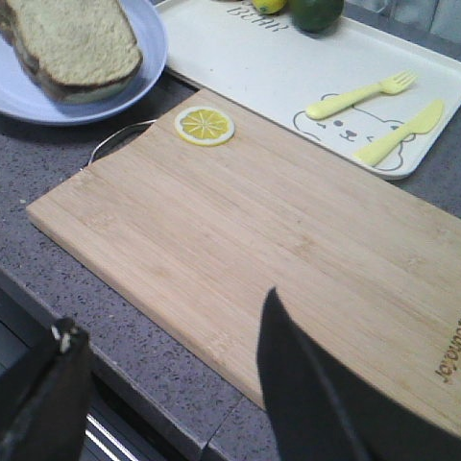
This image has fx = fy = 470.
[request] Operator check: the bread at pixel (x=78, y=48) left or right of TCP?
[reply] left
[request] How far away along the pointing direction is the bread at pixel (x=78, y=48) from the gripper fingertips? Give it in mm. A rough figure will do.
[reply] around 397 mm
[request] What vertical jog, in the gripper's own frame, puts the fingertips in line with the bread at pixel (x=78, y=48)? Give it in mm. A rough figure will do.
[reply] up 64 mm
